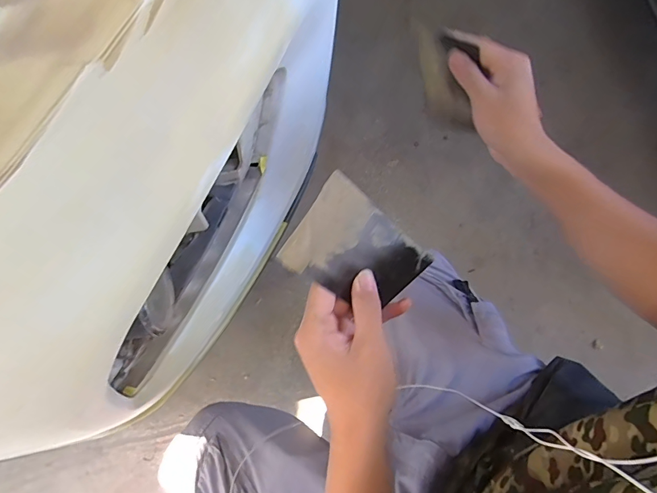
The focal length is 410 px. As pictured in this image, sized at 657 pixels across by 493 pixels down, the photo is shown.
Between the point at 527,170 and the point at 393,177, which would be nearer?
the point at 527,170

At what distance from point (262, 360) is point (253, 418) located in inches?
11.97

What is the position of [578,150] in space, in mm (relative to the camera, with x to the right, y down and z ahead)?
(723, -277, 1144)

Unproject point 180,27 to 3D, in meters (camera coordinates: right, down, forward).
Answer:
(-0.090, -0.134, 0.259)

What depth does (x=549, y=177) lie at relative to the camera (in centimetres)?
41.1

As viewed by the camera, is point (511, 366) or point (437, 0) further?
point (437, 0)

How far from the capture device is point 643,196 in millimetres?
1069

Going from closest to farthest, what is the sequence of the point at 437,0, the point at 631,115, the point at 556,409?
the point at 556,409
the point at 631,115
the point at 437,0

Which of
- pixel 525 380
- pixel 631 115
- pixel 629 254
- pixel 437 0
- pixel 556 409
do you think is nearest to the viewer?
pixel 629 254

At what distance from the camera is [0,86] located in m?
0.193

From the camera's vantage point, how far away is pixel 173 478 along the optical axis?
576mm

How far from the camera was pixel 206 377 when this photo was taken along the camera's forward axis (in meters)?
0.877

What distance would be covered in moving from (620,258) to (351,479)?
0.347 metres

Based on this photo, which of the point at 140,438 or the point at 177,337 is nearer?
the point at 177,337

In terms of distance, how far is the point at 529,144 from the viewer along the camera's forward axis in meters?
0.396

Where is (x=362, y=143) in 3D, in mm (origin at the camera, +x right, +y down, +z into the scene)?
(84, -249, 992)

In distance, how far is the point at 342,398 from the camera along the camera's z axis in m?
0.302

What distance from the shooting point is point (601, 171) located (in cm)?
111.3

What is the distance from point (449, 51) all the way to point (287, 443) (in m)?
0.487

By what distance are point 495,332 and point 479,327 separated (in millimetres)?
23

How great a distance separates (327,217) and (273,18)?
181 mm

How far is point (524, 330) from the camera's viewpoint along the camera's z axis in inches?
34.64

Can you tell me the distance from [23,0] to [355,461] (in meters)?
0.333
